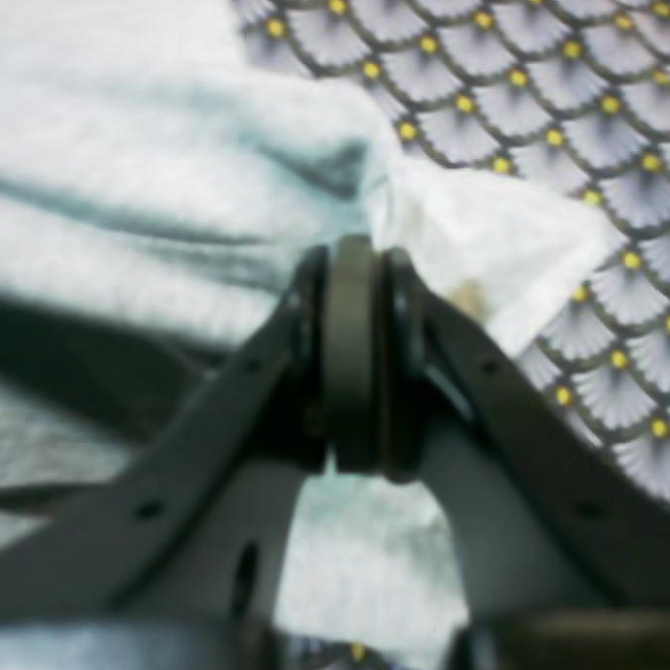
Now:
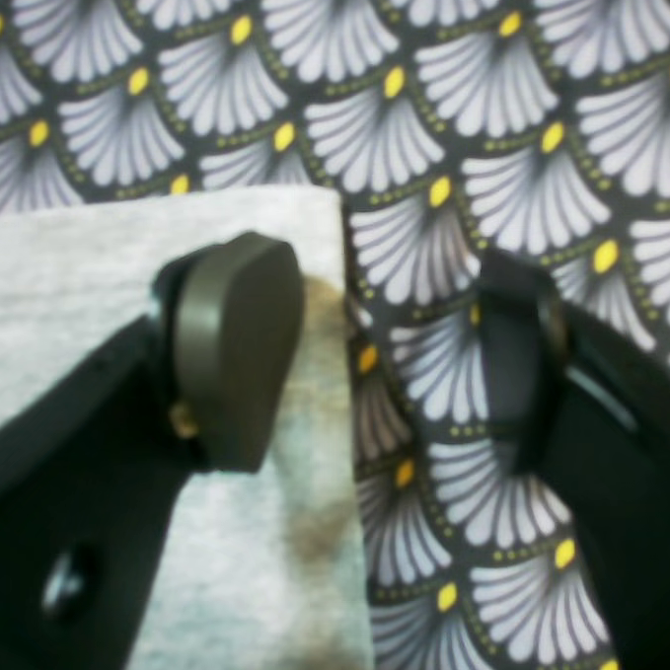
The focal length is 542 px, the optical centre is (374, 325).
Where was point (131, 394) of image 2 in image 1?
on the gripper
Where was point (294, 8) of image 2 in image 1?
out of view
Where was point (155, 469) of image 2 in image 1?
on the gripper
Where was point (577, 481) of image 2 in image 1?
on the gripper
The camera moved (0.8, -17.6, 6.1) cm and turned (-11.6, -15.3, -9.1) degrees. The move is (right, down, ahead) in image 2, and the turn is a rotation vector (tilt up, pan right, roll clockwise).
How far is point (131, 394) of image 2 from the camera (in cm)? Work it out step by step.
In image 1: it moves with the camera, so can't triangulate
Estimated depth ≈ 7.6 cm
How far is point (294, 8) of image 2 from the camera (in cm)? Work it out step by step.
In image 1: out of view, so can't triangulate
Estimated depth ≈ 12.4 cm
